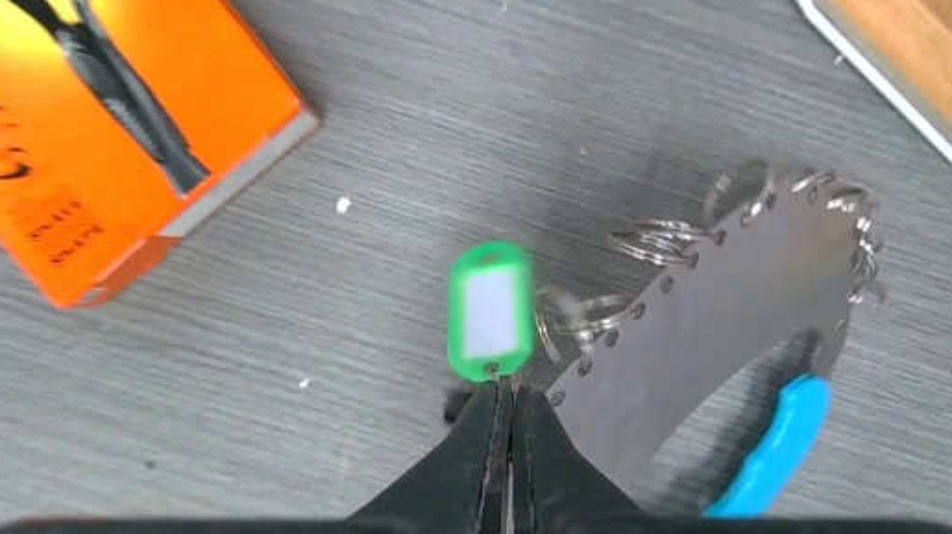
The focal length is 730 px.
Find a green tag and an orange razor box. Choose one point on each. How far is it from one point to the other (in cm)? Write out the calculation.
Green tag: at (490, 292), depth ≈ 18.8 cm
Orange razor box: at (108, 102), depth ≈ 21.5 cm
Offset in the image plane ≈ 13.0 cm
Depth offset = 21.5 - 18.8 = 2.7 cm
Distance = sqrt(offset in the image plane^2 + depth offset^2) = sqrt(13.0^2 + 2.7^2) = 13.3 cm
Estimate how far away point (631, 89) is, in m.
0.239
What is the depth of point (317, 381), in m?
0.247
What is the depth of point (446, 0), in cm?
23.5
